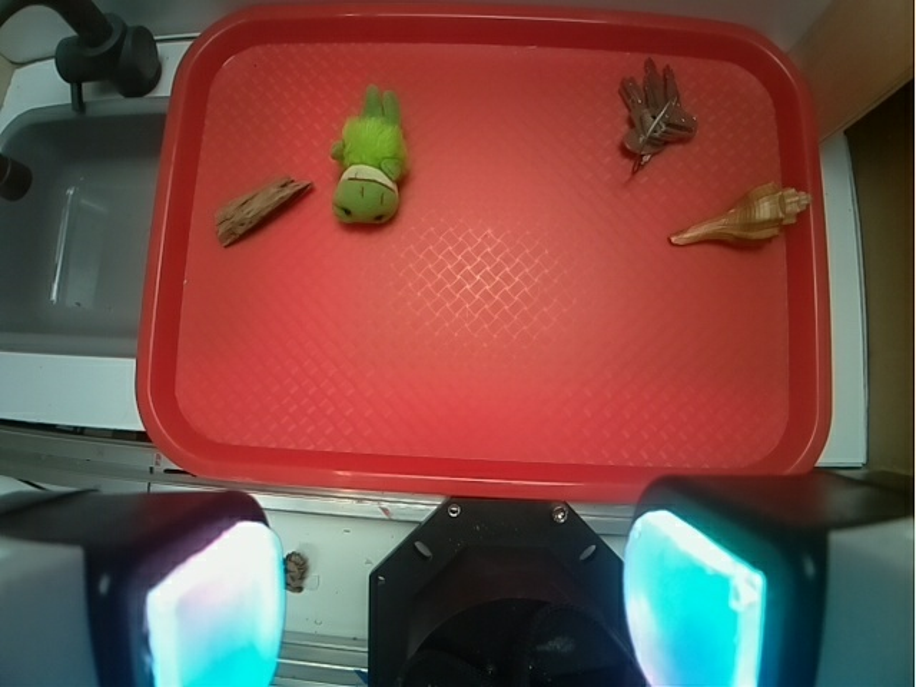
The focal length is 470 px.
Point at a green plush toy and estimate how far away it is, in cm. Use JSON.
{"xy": [369, 153], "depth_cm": 28.1}
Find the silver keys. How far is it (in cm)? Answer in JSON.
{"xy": [656, 116], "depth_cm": 29.3}
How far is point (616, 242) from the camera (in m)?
0.293
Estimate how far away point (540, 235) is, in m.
0.295
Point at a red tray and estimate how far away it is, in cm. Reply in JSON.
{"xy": [503, 331], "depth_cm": 29.0}
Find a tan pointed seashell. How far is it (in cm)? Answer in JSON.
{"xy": [744, 218], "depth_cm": 27.3}
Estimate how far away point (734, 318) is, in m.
0.285
